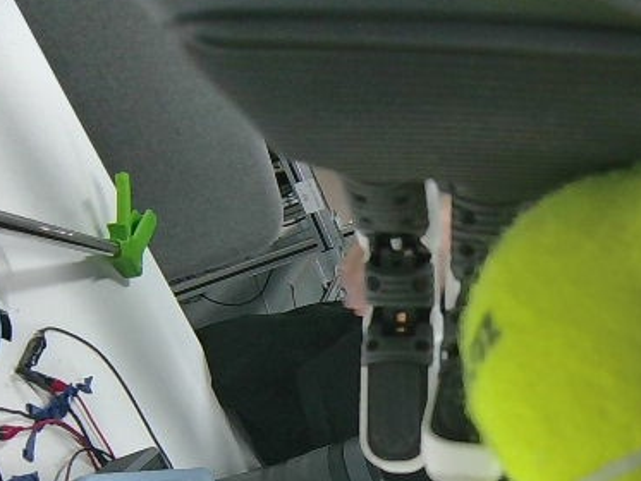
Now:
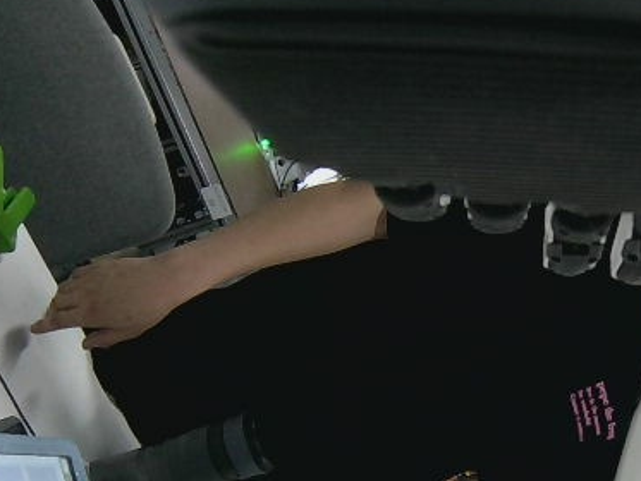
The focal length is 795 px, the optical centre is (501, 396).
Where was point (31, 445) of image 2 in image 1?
[173, 479]
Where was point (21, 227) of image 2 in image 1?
[146, 250]
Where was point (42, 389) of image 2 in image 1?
[169, 408]
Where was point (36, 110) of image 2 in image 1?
[151, 126]
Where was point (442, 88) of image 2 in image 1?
on the gripper
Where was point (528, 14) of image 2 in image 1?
on the gripper
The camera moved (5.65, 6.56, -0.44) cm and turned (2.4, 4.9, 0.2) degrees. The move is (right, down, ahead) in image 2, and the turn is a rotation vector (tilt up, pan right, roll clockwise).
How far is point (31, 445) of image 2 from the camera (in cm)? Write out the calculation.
Same point in image 1: (173, 479)
Lens distortion: small
Without the rotation = (173, 479) rotated by (-2.4, -4.9, -0.2) degrees = (89, 518)
Shift in y = 518 − 445 = 73 px
Pixels from centre = 518 − 396 = 122 px
Depth = (focal length × move down − pixels from centre × move ahead) ÷ shift = (795 × 6.56 − 122 × (-0.44)) ÷ 73 = (5215.2 − (-53.68)) ÷ 73 = 5268.88 ÷ 73 = 72.2 cm
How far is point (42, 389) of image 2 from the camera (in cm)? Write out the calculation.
Same point in image 1: (169, 408)
Lens distortion: small
Without the rotation = (169, 408) rotated by (-2.4, -4.9, -0.2) degrees = (85, 444)
Shift in y = 444 − 389 = 55 px
Pixels from centre = 444 − 396 = 48 px
Depth = (focal length × move down − pixels from centre × move ahead) ÷ shift = (795 × 6.56 − 48 × (-0.44)) ÷ 55 = (5215.2 − (-21.12)) ÷ 55 = 5236.32 ÷ 55 = 95.2 cm
